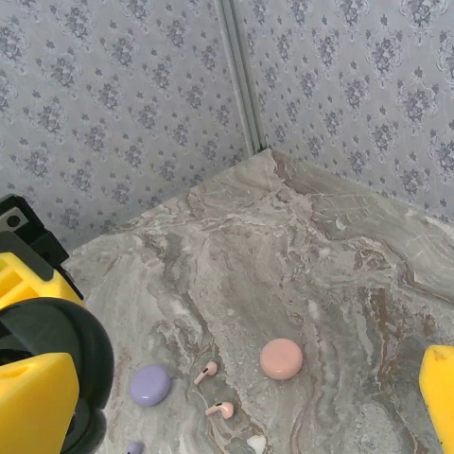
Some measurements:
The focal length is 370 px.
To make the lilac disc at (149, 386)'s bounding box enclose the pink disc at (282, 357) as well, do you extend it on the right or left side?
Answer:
right
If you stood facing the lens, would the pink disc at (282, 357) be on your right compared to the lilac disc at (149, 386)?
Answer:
no
